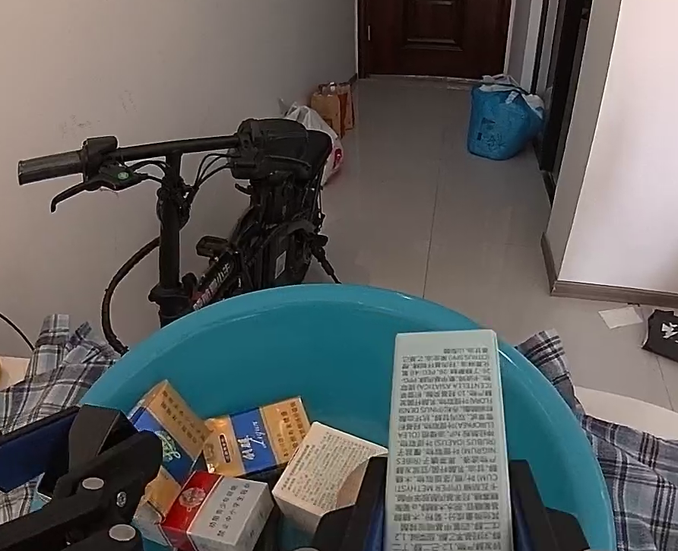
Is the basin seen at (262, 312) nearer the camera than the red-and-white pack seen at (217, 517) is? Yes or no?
No.
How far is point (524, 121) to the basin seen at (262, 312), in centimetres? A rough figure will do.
About 232 cm apart.
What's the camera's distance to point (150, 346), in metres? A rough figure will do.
The depth is 0.33 m.
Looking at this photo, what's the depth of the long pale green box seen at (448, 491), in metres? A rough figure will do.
I'd say 0.09 m.
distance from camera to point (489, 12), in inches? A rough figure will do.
I'd estimate 127 in.
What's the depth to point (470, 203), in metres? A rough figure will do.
I'd say 2.05 m.
